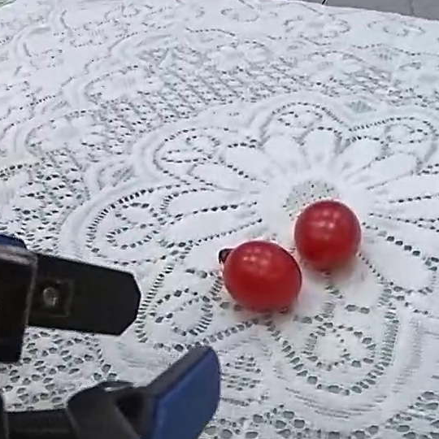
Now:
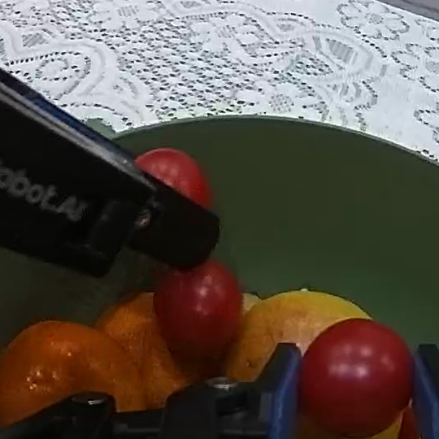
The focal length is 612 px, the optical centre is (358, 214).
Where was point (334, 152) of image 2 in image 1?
out of view
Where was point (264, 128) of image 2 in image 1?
out of view
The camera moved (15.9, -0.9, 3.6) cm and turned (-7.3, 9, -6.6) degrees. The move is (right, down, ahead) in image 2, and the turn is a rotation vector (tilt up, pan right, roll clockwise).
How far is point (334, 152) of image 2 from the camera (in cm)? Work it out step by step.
In image 1: out of view, so can't triangulate
Depth by eye ≈ 21.7 cm
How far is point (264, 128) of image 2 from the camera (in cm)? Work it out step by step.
In image 1: out of view, so can't triangulate
Depth by eye ≈ 20.9 cm
